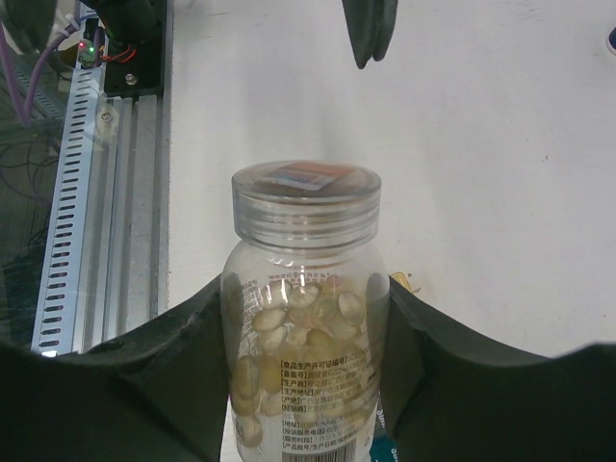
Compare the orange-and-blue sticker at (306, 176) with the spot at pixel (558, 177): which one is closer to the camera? the orange-and-blue sticker at (306, 176)
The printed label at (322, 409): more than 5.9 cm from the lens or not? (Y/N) Y
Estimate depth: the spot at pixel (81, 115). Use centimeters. 44.6 cm
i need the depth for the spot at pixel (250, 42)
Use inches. 18.8 in
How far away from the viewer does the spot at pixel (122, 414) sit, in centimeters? 5.7 cm
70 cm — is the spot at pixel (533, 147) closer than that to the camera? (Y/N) Y
